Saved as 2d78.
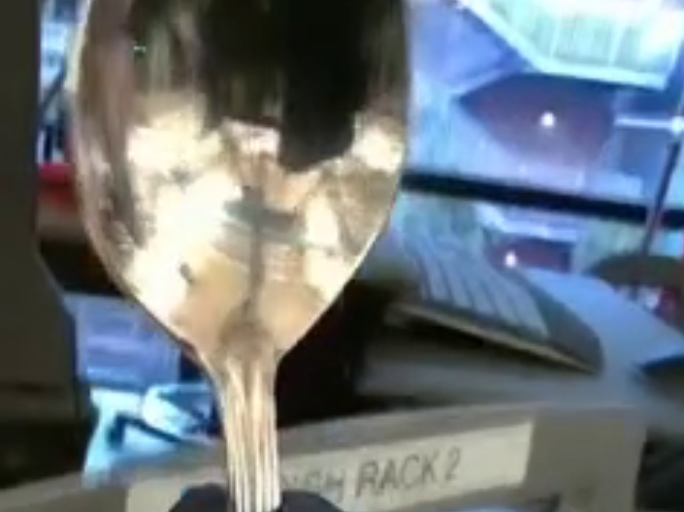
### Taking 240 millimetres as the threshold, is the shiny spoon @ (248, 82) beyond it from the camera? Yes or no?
No.

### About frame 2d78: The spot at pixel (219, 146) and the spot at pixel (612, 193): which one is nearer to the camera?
spot at pixel (219, 146)

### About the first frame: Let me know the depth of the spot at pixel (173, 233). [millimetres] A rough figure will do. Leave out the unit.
115

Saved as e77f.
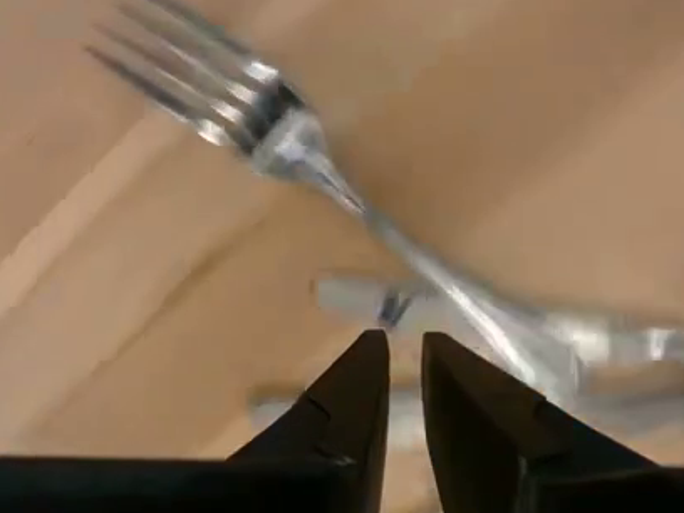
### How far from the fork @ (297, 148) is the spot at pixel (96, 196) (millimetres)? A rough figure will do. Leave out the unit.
64

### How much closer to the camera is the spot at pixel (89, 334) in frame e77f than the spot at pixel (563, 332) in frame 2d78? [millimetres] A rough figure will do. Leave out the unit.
671

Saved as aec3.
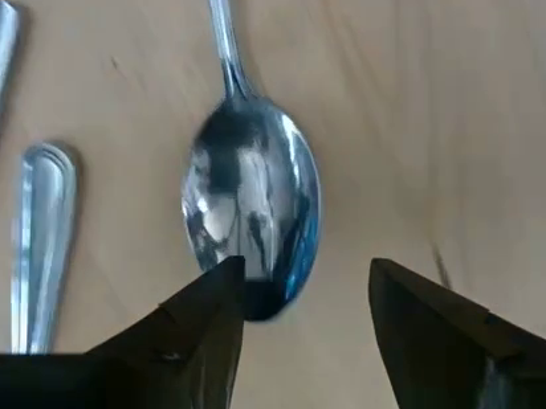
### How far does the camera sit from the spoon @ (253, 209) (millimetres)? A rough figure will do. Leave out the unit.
120

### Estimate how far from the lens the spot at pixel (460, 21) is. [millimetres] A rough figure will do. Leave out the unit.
111

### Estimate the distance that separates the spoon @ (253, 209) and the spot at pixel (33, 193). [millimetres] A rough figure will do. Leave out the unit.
72

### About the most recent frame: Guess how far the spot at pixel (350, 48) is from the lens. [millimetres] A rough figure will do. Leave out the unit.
115

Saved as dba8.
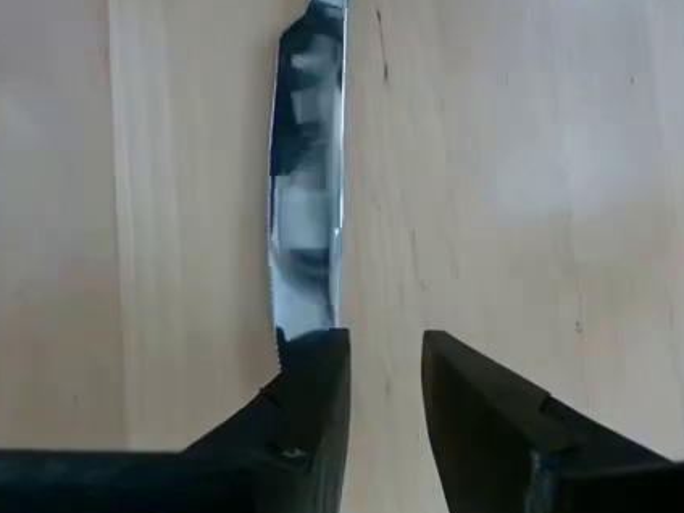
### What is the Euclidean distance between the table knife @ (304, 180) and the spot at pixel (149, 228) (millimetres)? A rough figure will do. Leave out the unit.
42

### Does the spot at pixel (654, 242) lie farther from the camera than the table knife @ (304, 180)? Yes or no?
Yes.

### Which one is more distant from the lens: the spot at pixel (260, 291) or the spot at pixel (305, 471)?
spot at pixel (260, 291)

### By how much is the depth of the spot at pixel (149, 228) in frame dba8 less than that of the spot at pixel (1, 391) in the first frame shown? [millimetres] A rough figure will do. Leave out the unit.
199

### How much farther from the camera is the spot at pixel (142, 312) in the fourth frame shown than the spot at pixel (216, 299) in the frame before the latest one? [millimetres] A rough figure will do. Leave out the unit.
45

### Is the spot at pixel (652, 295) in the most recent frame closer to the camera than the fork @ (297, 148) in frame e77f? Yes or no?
No.

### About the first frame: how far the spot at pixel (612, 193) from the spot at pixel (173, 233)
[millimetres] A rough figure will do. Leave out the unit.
3224

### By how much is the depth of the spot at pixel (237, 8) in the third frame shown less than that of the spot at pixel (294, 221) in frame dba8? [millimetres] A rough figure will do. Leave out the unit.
21

